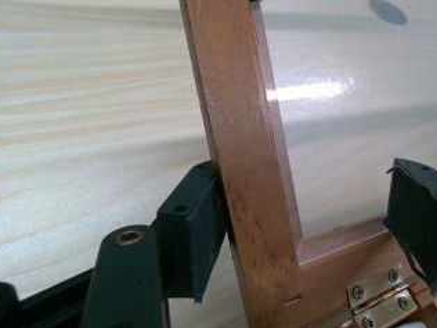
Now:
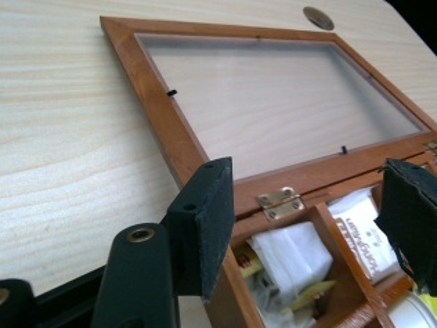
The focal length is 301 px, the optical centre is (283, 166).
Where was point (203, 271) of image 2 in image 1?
on the gripper
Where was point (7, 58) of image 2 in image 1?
[17, 89]
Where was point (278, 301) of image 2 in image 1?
out of view
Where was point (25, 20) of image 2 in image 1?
[45, 41]
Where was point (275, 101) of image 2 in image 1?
[344, 119]
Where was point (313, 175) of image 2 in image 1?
hidden
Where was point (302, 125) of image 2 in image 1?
[380, 149]
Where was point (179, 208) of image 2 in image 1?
on the gripper
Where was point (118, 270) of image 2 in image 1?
on the gripper
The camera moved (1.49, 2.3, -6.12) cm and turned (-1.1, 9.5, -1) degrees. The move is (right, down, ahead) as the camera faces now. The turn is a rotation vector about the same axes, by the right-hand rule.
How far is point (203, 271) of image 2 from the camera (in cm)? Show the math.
Match in image 1: it moves with the camera, so can't triangulate
Depth by eye ≈ 7.4 cm
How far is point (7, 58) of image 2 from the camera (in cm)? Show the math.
Match in image 1: (17, 89)
Lens distortion: small
Without the rotation = (17, 89) rotated by (1.1, -9.5, 1) degrees = (-89, 61)
Shift in x = -89 - 7 = -96 px
Pixels from centre = -89 - 283 = -372 px
Depth = (focal length · move right - pixels from centre · move ahead) / shift = (301 · 1.49 - (-372) · (-6.12)) / (-96) = (448.49 - 2276.64) / (-96) = -1828.15 / (-96) = 19.0 cm
